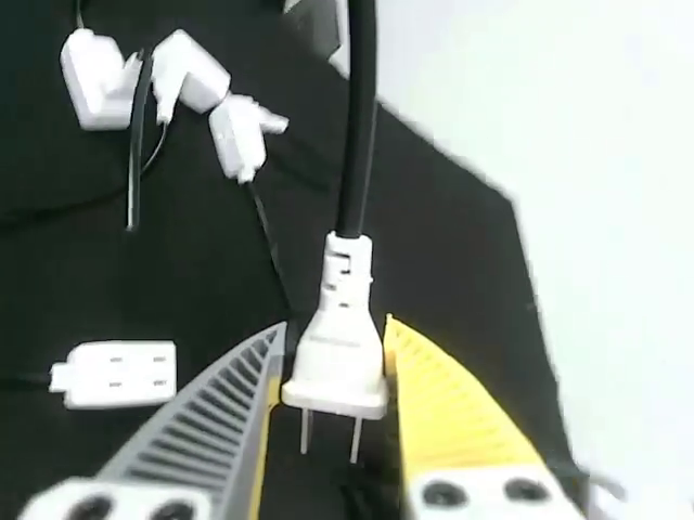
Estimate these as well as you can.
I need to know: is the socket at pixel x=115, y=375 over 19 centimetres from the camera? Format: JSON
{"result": true}
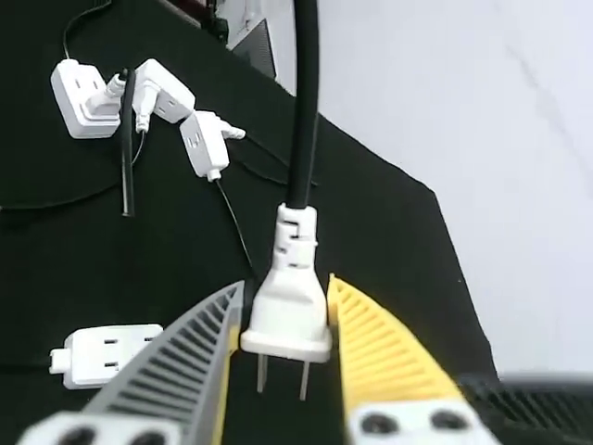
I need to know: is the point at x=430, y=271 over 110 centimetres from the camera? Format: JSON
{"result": false}
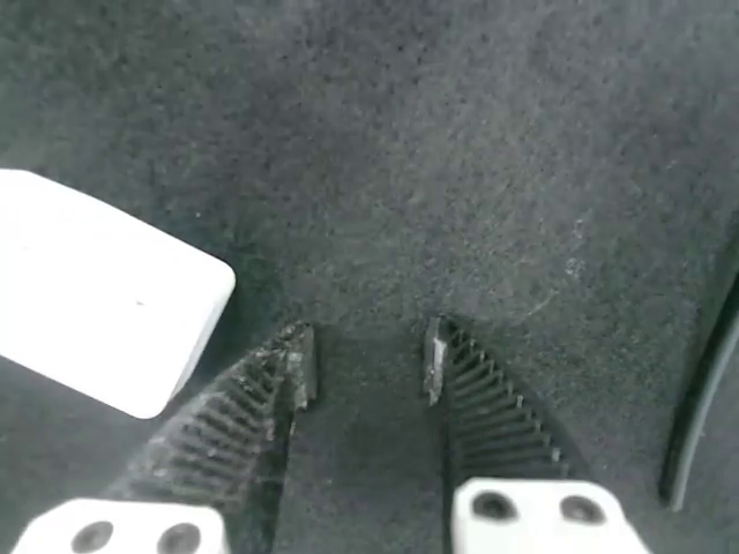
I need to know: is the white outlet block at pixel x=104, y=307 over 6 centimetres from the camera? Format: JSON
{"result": true}
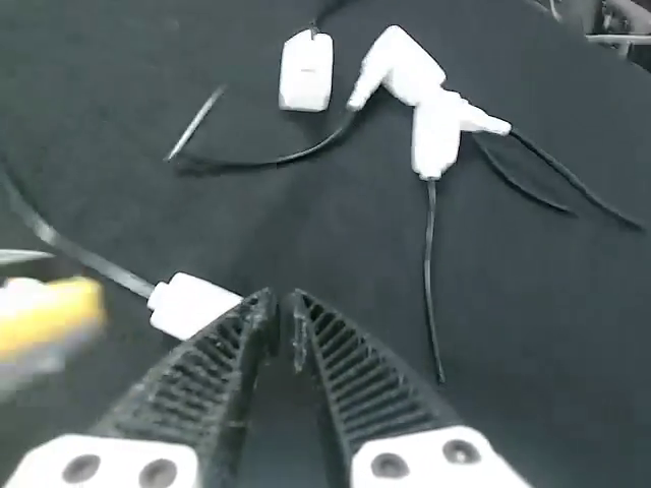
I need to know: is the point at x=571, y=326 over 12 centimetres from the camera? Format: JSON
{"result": true}
